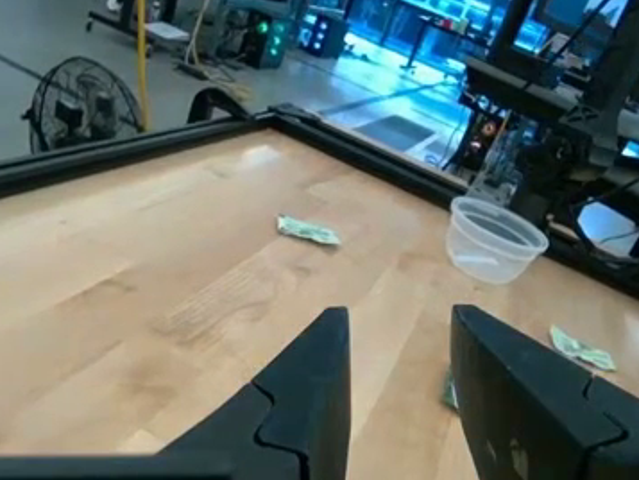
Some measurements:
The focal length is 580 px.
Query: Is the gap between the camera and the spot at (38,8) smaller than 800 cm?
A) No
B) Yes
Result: B
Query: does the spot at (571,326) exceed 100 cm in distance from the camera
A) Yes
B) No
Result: B
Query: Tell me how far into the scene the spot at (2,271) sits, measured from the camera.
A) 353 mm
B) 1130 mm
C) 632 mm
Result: A
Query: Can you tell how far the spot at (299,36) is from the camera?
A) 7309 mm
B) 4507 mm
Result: B
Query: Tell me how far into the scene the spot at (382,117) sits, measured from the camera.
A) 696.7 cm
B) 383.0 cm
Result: B
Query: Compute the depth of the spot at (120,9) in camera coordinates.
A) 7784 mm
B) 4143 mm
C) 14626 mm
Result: B
